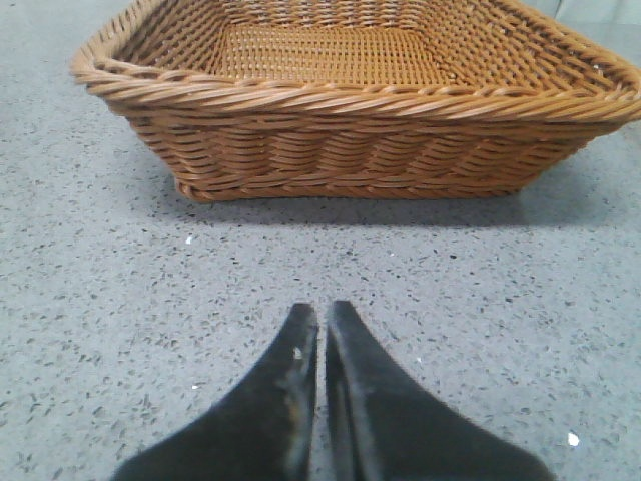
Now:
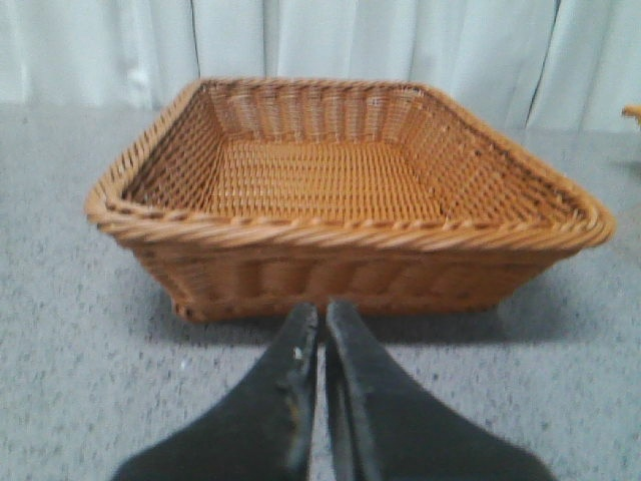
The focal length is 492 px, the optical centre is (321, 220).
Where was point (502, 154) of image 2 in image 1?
[536, 31]
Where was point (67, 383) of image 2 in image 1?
[68, 256]
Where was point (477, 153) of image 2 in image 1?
[507, 33]
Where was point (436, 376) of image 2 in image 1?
[453, 256]
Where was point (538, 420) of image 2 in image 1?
[561, 298]
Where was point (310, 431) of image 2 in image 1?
on the gripper
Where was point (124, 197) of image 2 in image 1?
[115, 59]
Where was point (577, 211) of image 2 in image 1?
[621, 84]
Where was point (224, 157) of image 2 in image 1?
[227, 40]
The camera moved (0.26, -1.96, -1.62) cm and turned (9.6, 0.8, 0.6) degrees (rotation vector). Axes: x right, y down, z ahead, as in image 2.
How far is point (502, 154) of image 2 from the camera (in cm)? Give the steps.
Match in image 1: (536, 31)
Lens distortion: small
With the camera's turn undone = (536, 31) rotated by (-9.6, -0.8, -0.6) degrees = (516, 119)
Disparity in y = 119 − 154 = -35 px
Pixels from centre = 119 − 220 = -101 px
Depth = (focal length × move down − pixels from centre × move ahead) / disparity = (492 × (-1.96) − (-101) × (-1.62)) / (-35) = (-964.32 − 163.62) / (-35) = -1127.94 / (-35) = 32.2 cm
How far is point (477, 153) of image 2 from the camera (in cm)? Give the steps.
Match in image 1: (507, 33)
Lens distortion: small
With the camera's turn undone = (507, 33) rotated by (-9.6, -0.8, -0.6) degrees = (489, 121)
Disparity in y = 121 − 153 = -32 px
Pixels from centre = 121 − 220 = -99 px
Depth = (focal length × move down − pixels from centre × move ahead) / disparity = (492 × (-1.96) − (-99) × (-1.62)) / (-32) = (-964.32 − 160.38) / (-32) = -1124.7 / (-32) = 35.1 cm
